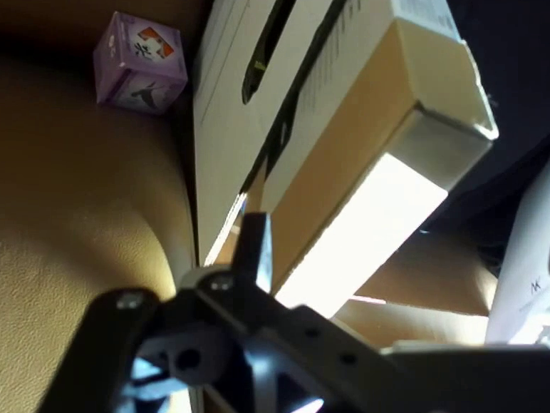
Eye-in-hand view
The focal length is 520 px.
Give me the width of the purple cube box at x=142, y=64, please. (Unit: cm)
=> 9.0
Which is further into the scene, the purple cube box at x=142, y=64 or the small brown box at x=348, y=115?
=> purple cube box
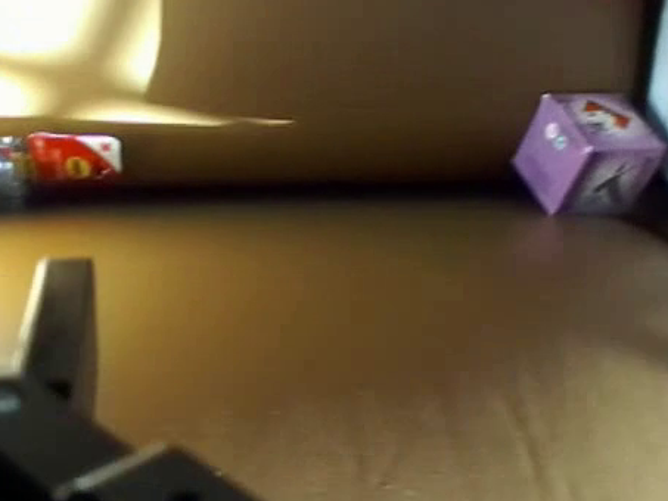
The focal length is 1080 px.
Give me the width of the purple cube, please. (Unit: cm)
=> 9.5
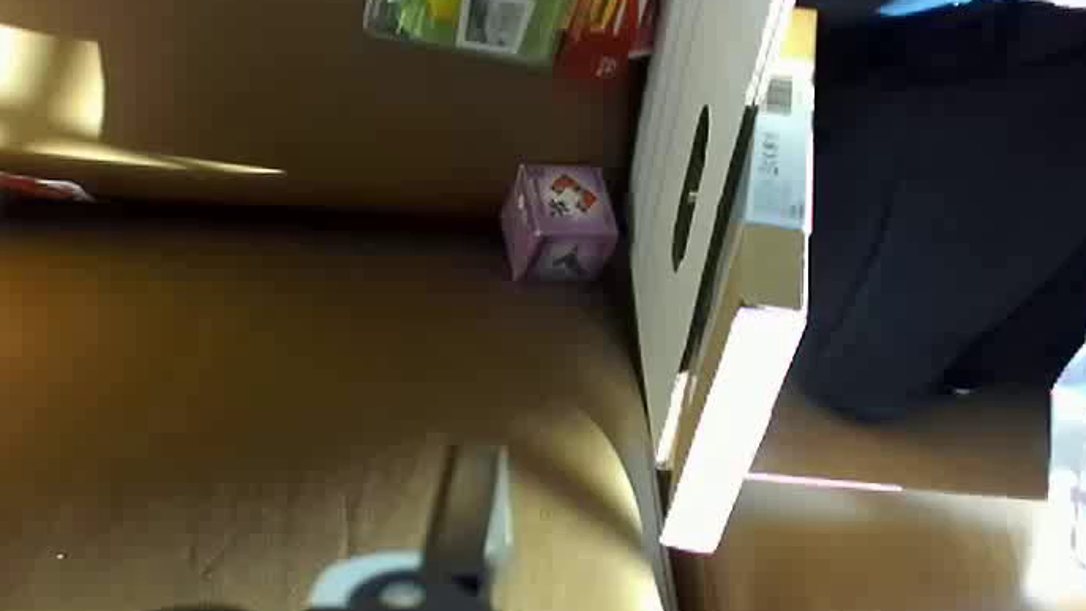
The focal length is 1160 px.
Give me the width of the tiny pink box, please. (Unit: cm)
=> 8.4
